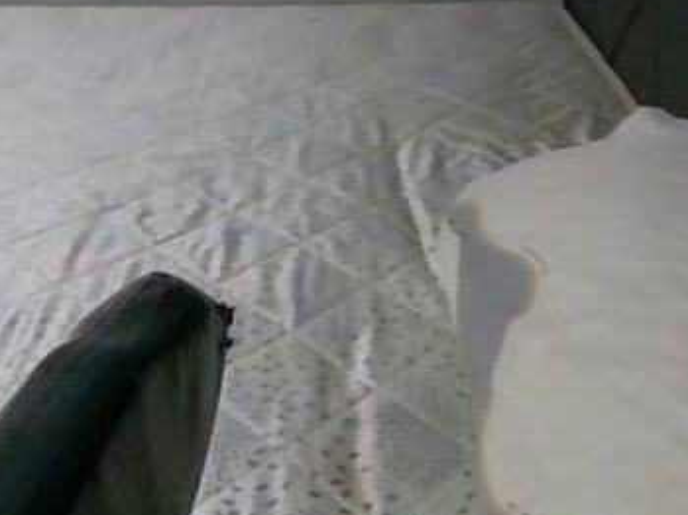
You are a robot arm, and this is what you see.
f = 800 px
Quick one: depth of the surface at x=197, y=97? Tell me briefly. 106.3 centimetres, roughly.
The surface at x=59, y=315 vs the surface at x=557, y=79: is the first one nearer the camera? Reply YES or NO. YES.
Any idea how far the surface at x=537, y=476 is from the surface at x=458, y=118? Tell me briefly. Approximately 64.9 centimetres.
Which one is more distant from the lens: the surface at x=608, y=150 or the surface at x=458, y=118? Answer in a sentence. That would be the surface at x=458, y=118.
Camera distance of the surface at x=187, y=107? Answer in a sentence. It's about 104.1 centimetres away.
